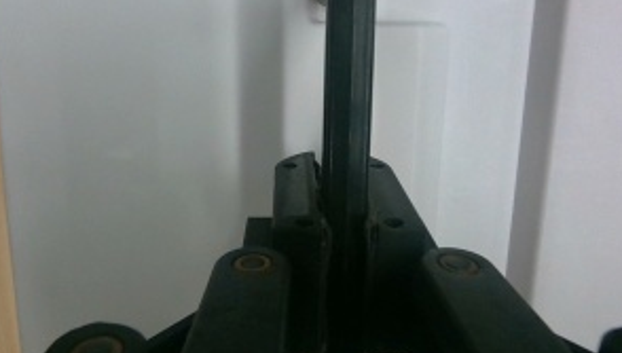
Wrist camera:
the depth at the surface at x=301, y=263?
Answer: Approx. 8.0cm
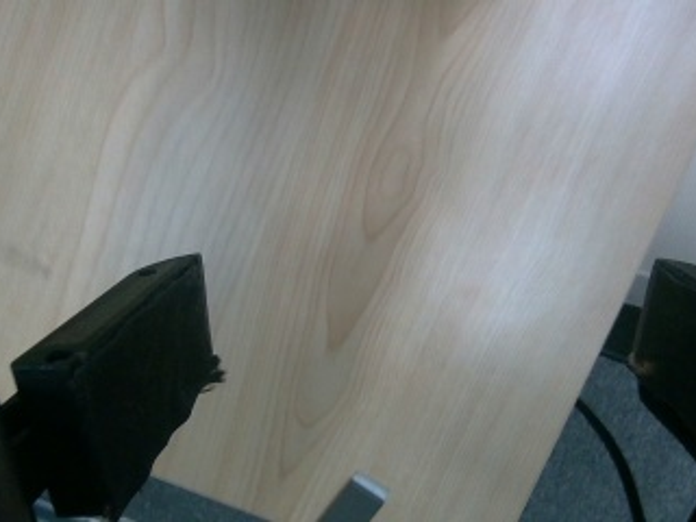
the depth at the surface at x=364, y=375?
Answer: Approx. 22.8cm
